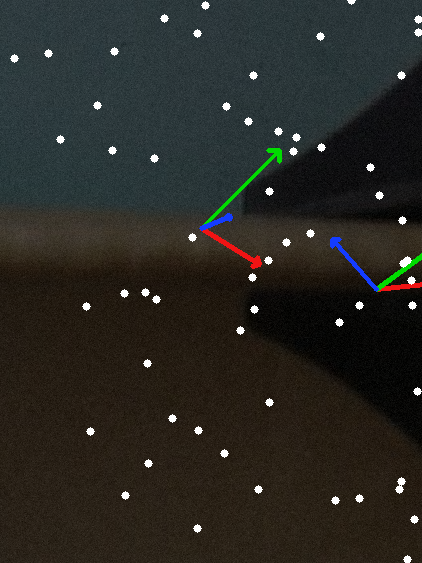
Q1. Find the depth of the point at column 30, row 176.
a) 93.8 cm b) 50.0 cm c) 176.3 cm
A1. b

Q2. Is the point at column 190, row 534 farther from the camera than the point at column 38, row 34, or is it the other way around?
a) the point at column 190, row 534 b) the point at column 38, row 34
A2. b

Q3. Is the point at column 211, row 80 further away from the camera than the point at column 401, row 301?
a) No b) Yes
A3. b

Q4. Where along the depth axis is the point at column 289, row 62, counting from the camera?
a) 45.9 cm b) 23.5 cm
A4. a

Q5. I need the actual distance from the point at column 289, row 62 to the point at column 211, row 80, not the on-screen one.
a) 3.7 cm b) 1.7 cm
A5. a

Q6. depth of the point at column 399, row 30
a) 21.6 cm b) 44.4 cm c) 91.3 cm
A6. b

